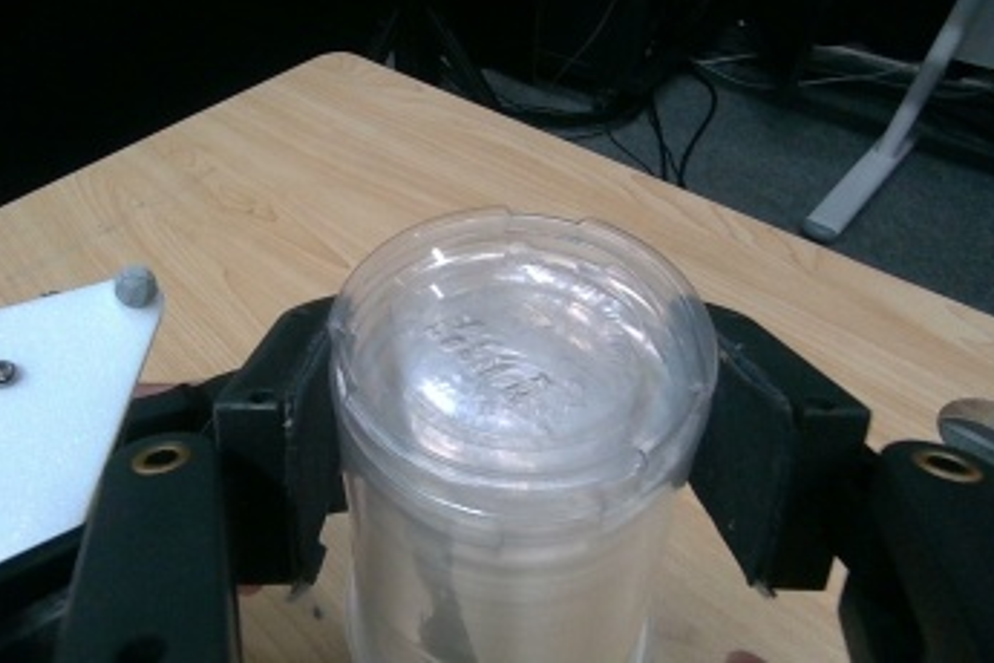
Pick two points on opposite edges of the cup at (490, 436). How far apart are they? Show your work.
True size ≈ 4.5 cm
Endpoints: (341, 436), (698, 436)
Apparent size = 698 − 341 = 357 px
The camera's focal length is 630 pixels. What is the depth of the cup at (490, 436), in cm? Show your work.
Distance from the camera = focal length × true size / apparent size = 630 × 4.5 / 357 = 7.9 cm
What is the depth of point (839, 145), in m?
1.499
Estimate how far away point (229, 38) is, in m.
1.039
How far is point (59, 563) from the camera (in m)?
0.075
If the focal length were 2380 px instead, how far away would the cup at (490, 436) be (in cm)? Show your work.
Distance from the camera = focal length × true size / apparent size = 2380 × 4.5 / 357 = 30.0 cm
